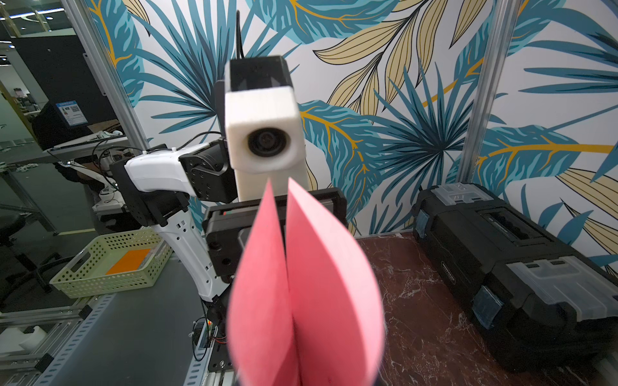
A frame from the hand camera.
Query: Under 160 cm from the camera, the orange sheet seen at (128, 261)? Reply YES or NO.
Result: YES.
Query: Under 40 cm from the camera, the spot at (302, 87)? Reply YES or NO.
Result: NO.
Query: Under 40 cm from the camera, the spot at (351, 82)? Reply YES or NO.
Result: NO.
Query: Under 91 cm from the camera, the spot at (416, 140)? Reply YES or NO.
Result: YES.
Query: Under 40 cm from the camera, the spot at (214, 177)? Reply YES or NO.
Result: YES.
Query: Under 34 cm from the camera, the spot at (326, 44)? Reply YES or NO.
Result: NO.
